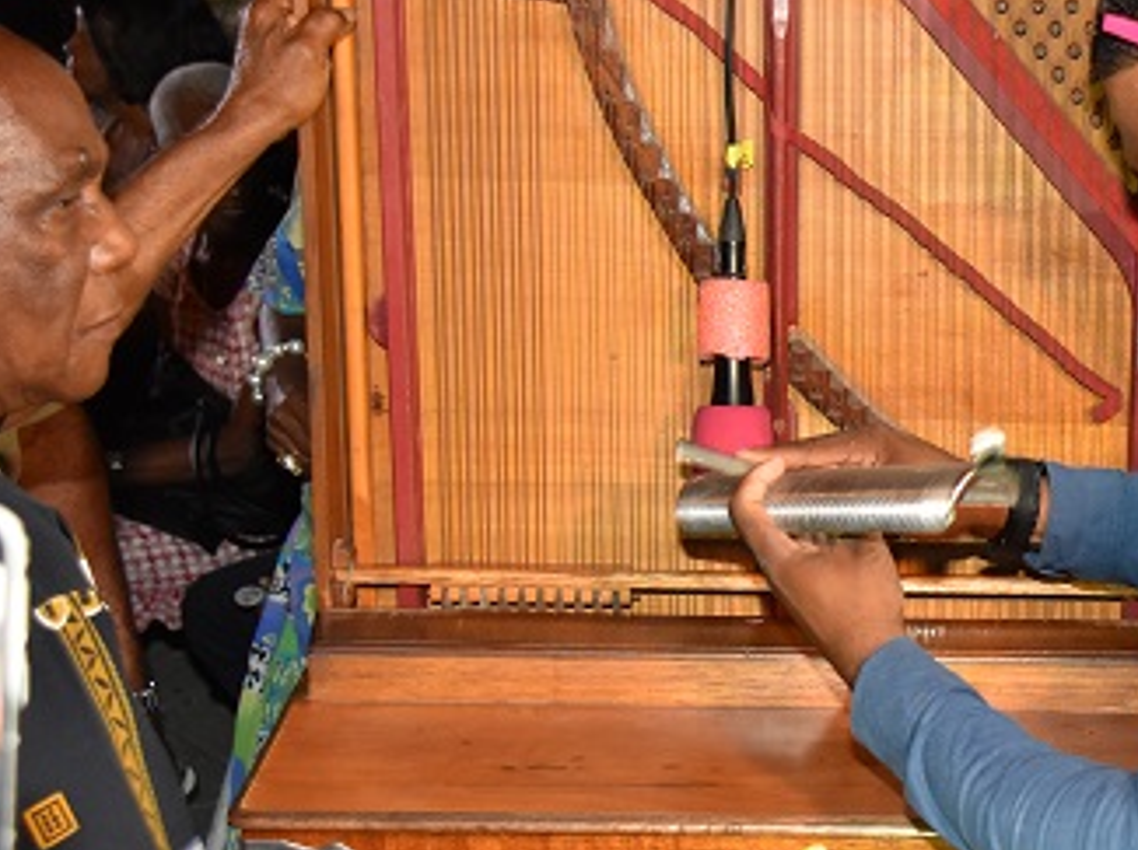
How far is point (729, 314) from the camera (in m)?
2.04
